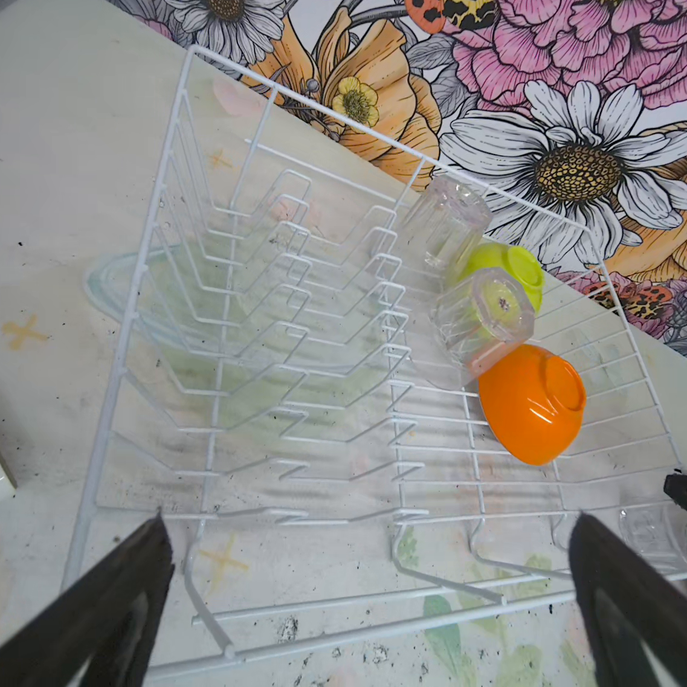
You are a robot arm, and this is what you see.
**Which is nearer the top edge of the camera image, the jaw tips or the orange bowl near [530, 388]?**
the orange bowl near [530, 388]

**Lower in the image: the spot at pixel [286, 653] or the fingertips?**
the spot at pixel [286, 653]

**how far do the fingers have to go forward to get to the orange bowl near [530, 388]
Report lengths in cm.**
23.7cm

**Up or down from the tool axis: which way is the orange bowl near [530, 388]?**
down

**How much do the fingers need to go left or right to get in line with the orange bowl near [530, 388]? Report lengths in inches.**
right 5.8in

